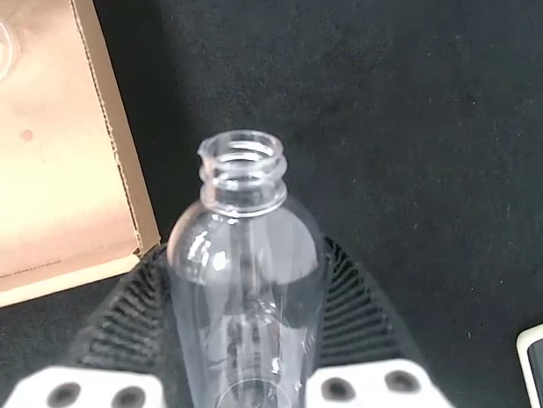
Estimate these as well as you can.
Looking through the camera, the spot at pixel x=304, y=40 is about 21.6 cm away.
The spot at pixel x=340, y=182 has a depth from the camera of 22.2 cm.
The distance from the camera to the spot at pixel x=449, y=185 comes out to 22.9 cm.
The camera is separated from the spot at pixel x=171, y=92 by 21.1 cm.
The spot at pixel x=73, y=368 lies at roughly 8.4 cm from the camera.
